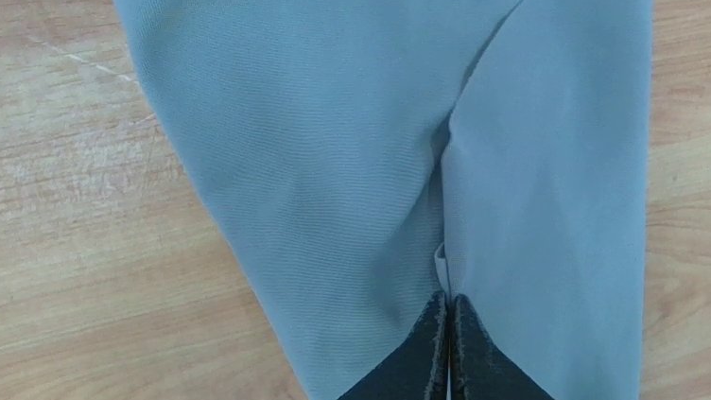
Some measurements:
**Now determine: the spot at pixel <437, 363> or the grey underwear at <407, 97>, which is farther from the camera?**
The grey underwear at <407, 97>.

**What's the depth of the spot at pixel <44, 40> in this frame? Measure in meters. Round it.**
0.13 m.

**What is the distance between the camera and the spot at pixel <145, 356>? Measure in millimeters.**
150 mm.

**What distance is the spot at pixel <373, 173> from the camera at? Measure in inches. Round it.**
6 in.

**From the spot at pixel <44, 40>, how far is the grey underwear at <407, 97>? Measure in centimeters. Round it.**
7 cm.

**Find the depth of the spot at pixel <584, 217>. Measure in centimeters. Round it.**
15 cm.

